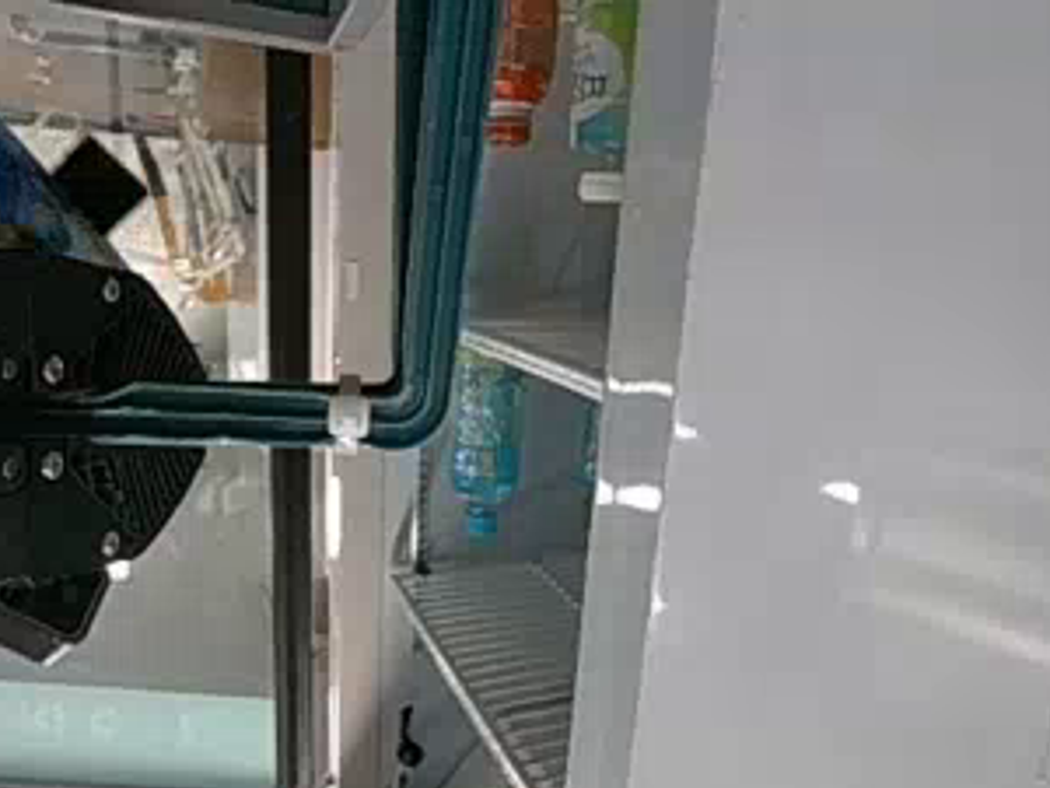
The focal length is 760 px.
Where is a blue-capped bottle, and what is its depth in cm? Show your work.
Pixel: (488, 383)
Edges: (457, 444), (520, 446)
Apparent size = √((520 − 457)² + (446 − 444)²) = 63 px
True size ≈ 5.9 cm
Depth = focal length × true size ÷ apparent size = 760 × 5.9 ÷ 63 = 71.2 cm
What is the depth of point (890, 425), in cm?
28.7
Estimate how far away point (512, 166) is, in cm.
75.6
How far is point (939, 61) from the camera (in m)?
0.26
